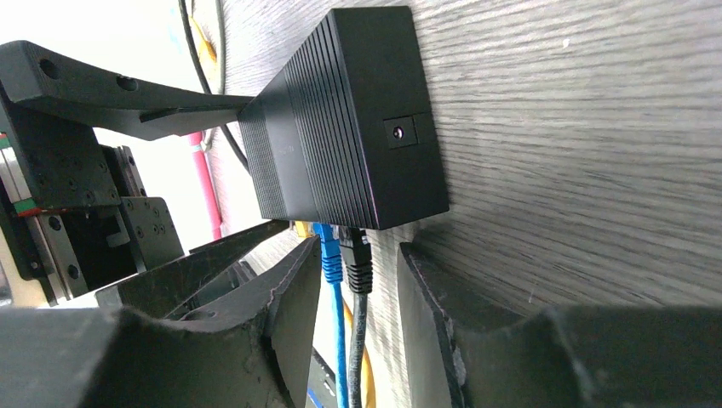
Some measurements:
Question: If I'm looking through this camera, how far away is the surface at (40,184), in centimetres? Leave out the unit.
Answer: 13.4

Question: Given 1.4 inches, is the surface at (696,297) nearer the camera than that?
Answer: Nope

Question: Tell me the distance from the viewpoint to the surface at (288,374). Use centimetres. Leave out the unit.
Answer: 8.8

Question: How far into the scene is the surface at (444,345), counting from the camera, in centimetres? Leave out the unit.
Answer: 6.2

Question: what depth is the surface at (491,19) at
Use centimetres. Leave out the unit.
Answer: 9.1

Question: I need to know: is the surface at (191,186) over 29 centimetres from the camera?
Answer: Yep

